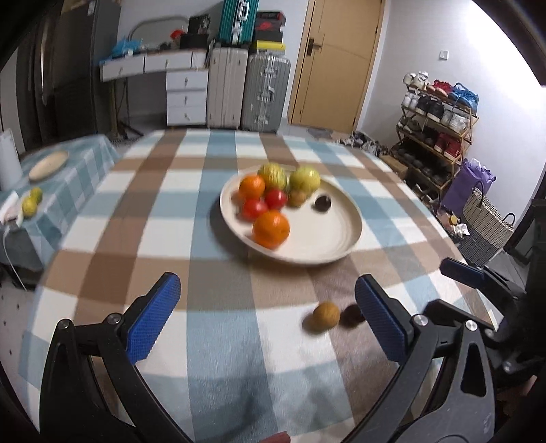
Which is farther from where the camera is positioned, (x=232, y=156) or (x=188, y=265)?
(x=232, y=156)

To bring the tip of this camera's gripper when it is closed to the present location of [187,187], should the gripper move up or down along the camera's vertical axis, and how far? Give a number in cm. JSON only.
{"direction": "up", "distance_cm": 8.1}

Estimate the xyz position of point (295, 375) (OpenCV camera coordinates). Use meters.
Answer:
(0.027, 0.154, 0.156)

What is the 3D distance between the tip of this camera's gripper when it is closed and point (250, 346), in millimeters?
106

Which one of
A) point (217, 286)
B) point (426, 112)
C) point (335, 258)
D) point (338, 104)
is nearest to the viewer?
point (217, 286)

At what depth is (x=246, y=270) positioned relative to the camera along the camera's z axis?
24.5cm

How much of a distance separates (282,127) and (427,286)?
2465 millimetres

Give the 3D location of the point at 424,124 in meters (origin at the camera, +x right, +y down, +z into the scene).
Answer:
(1.356, -0.773, 1.322)

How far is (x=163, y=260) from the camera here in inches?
9.14

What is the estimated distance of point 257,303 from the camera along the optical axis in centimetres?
21.4

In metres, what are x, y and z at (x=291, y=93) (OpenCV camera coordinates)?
(0.301, -1.524, 2.336)

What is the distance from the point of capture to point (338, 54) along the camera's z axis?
6.685 ft

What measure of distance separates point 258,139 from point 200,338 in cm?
52.3

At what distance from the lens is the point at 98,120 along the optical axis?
144.3 centimetres

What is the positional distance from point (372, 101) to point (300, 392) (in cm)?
332.4

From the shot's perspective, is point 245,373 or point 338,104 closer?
point 245,373

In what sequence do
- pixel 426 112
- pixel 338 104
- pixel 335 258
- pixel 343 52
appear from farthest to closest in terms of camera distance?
pixel 338 104, pixel 343 52, pixel 426 112, pixel 335 258

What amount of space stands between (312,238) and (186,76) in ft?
6.000

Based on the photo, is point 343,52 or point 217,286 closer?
point 217,286

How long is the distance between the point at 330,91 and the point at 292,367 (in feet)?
9.761

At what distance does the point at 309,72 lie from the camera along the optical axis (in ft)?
7.134

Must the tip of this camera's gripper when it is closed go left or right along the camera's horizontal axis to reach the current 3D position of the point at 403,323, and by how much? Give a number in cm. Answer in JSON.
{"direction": "right", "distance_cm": 5.4}

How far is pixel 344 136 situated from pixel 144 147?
2786mm

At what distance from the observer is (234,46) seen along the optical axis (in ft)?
4.577

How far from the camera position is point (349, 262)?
0.277 metres

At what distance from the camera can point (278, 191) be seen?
32.3cm

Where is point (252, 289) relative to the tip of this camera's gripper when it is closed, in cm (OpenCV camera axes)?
(-1.7, 5.1, 9.5)
